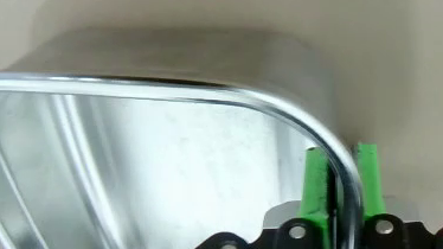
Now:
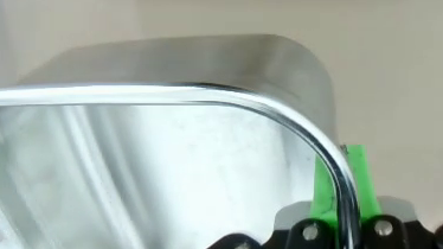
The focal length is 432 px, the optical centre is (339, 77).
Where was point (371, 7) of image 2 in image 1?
hidden
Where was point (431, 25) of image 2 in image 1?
[415, 178]
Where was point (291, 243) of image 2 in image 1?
on the gripper
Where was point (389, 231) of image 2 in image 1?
on the gripper
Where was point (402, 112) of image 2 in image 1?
out of view
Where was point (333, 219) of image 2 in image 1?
on the gripper
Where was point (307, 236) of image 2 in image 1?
on the gripper
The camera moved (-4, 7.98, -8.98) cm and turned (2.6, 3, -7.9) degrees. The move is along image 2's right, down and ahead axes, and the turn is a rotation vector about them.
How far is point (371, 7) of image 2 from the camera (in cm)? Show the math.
Same point in image 1: hidden, so can't triangulate
Estimated depth: about 24.7 cm
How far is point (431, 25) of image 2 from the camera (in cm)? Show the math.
Same point in image 1: (415, 178)
Lens distortion: small
Corrected for the turn = (415, 178) rotated by (-2.6, -3, 7.9) degrees = (377, 206)
Parallax in y = 206 - 25 = 181 px
Pixels from centre = 206 - 77 = 129 px
Depth = (focal length * move down - pixels from centre * move ahead) / parallax = (432 * 7.98 - 129 * (-8.98)) / 181 = (3447.36 - (-1158.42)) / 181 = 4605.78 / 181 = 25.4 cm
